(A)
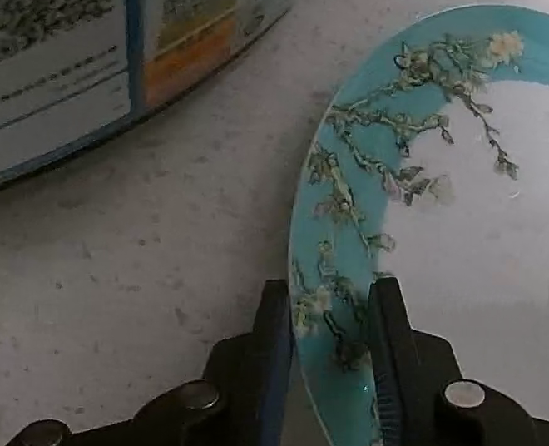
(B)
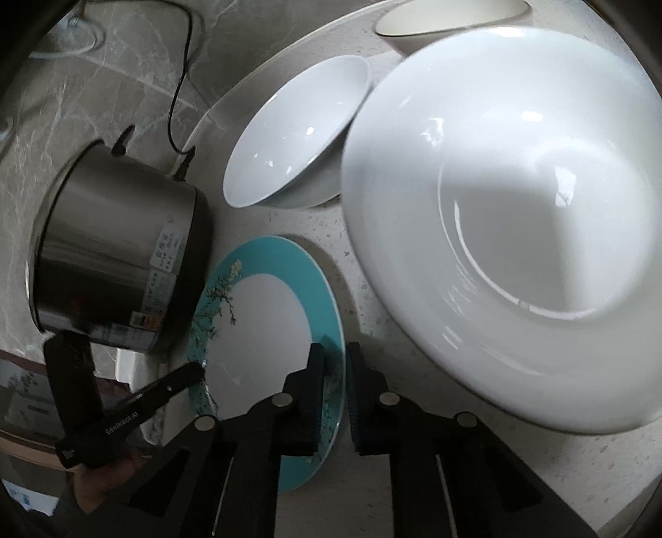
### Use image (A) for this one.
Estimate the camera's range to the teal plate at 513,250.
14.5cm.

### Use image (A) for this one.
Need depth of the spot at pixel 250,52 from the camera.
13.8cm.

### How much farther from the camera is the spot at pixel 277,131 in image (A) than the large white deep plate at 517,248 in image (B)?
5.2cm.

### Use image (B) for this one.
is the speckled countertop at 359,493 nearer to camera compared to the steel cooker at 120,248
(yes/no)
Yes.

